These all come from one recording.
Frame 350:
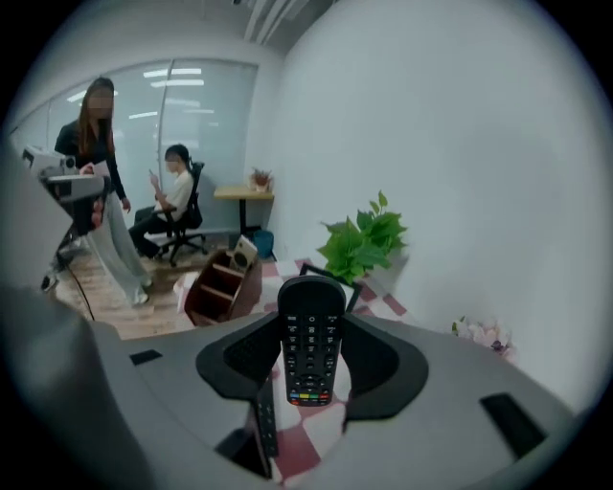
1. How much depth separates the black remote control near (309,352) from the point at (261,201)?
By about 1.81m.
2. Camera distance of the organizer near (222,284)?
Close to 0.29m.
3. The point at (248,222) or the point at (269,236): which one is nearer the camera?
Pretty sure it's the point at (269,236).
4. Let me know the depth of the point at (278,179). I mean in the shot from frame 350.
About 1.28m from the camera.
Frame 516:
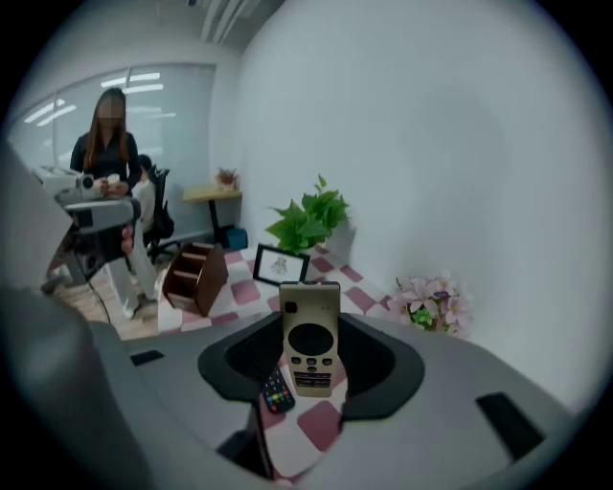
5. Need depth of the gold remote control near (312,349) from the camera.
Around 0.10m.
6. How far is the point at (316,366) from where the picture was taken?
About 0.10m.
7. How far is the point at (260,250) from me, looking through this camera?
Close to 0.40m.
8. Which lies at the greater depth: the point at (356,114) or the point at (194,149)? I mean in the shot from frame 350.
It's the point at (194,149).
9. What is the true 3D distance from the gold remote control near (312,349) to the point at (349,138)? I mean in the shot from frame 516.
Roughly 0.52m.
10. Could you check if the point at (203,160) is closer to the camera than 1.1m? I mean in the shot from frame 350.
No.
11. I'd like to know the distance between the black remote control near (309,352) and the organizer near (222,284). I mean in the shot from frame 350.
Close to 0.28m.
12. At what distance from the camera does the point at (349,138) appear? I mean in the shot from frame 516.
0.39m or so.
